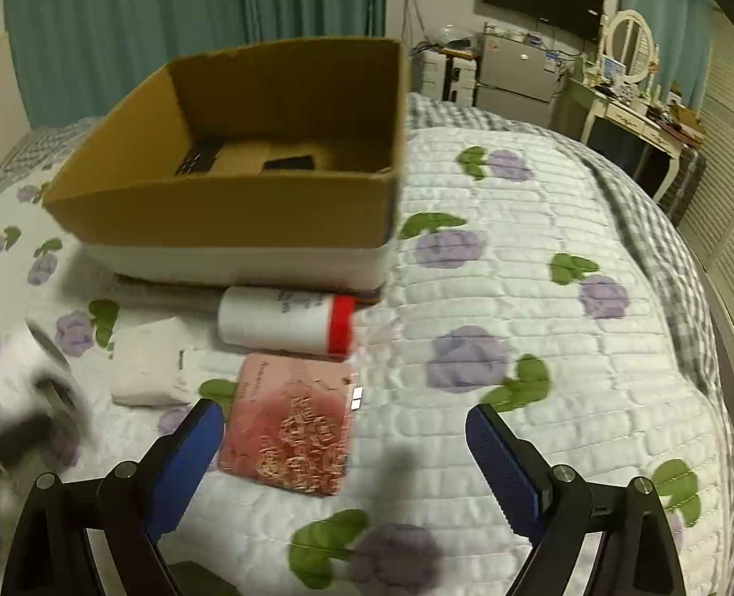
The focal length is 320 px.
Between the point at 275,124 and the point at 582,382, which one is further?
the point at 275,124

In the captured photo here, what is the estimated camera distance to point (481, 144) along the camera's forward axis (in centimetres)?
27.8

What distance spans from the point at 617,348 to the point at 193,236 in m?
0.247

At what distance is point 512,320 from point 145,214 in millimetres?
207

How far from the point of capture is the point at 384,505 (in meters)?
0.128

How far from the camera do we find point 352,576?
10.6cm

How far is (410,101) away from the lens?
0.368 m

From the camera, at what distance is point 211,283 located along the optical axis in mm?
185

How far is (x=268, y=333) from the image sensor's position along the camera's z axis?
0.545 ft

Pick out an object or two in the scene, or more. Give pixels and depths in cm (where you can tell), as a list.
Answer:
- pink booklet [294,428]: 15.1 cm
- white square packet [150,365]: 15.1 cm
- red band [341,327]
- small fridge [519,72]: 119.4 cm
- box [221,214]: 12.9 cm

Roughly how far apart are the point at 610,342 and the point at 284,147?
12.01 inches

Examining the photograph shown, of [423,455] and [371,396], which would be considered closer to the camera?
[423,455]

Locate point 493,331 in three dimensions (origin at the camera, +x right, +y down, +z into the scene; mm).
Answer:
(72, 19, 173)

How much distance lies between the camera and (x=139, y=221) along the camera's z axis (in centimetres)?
13.2

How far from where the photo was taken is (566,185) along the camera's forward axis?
250mm

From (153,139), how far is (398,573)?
35.3 cm

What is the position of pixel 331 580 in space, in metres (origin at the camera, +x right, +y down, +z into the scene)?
(-0.014, 0.128, 0.104)
